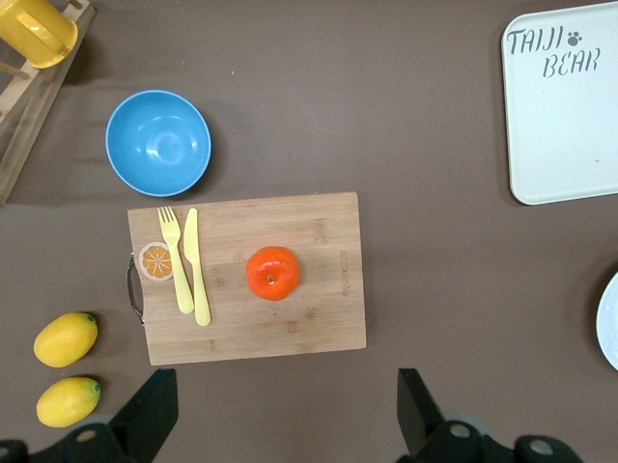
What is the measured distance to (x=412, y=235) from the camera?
0.56m

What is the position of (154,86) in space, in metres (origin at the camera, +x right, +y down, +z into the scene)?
(-0.221, -0.209, 0.520)

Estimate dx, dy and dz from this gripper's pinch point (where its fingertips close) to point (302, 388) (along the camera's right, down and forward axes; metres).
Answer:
(-0.005, 0.178, 0.423)

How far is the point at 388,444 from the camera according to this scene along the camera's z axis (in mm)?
605

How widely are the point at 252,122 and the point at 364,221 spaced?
216mm

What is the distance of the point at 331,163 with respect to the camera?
543 mm

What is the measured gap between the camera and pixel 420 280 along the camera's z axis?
1.869ft

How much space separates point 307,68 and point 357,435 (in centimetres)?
56.9

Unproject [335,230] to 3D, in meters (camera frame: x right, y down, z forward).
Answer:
(0.034, -0.008, 0.542)

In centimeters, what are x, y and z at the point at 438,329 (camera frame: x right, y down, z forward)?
(19.7, 14.6, 58.1)

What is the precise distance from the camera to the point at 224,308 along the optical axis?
55.4 centimetres

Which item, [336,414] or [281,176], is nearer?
[281,176]

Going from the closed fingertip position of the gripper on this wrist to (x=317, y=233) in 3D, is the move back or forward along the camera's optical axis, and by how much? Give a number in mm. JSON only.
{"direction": "forward", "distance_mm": 378}

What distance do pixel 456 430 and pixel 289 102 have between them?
49.6 centimetres

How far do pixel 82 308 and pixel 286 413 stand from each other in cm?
35.2

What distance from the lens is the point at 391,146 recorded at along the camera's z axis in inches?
21.34

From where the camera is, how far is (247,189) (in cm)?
54.4

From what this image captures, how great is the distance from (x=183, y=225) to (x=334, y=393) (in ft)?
1.14

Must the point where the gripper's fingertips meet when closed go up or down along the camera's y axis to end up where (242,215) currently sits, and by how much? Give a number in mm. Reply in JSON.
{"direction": "up", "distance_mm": 91}

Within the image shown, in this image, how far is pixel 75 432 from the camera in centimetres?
10.5

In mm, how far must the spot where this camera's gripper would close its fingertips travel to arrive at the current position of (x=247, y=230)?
390

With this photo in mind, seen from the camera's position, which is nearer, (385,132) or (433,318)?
(385,132)

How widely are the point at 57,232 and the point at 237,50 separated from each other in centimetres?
37.0

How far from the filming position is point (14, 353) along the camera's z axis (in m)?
0.57
